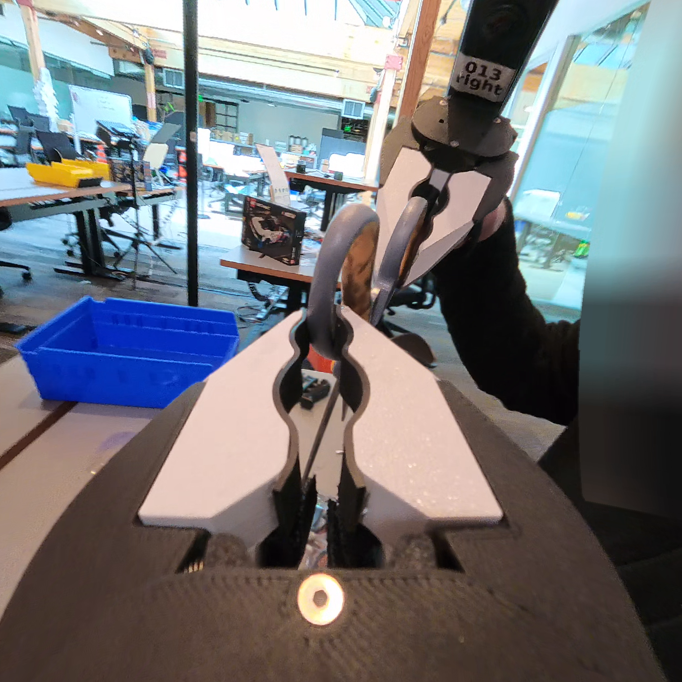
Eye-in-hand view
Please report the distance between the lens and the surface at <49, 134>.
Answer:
roughly 3.04 m
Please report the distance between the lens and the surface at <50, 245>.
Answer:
roughly 3.37 m
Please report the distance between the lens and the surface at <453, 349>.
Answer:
roughly 2.89 m
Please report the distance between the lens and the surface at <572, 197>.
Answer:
roughly 3.50 m
